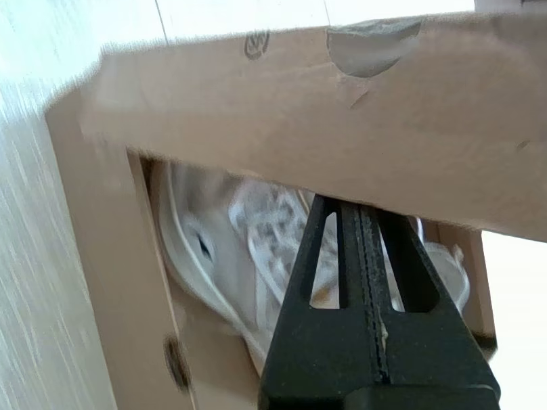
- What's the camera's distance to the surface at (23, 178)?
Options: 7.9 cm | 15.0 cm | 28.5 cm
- 28.5 cm
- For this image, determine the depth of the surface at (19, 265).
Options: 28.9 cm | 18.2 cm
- 28.9 cm
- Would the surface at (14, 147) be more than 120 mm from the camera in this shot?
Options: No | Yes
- Yes
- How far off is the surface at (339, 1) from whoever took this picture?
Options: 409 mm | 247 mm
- 409 mm
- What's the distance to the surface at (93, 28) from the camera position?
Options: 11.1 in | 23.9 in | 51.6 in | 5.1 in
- 11.1 in
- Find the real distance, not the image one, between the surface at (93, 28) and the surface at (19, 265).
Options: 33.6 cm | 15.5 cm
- 15.5 cm
